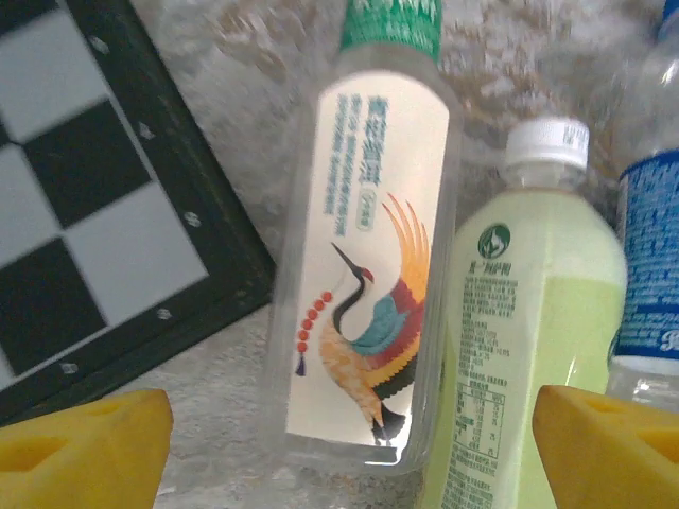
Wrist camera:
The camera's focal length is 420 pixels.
Which is the closer of the two, the white cap at (547, 142) or the crane label at (366, 265)? Answer: The crane label is closer.
What is the depth value of the checkerboard at (97, 212)? Answer: 6.1 inches from the camera.
Which is the more faraway one, the spot at (527, 33) or the spot at (129, 128)? Answer: The more distant is the spot at (527, 33).
how far is it the checkerboard at (97, 212) to the white cap at (547, 142) Answer: It's about 6.6 inches.
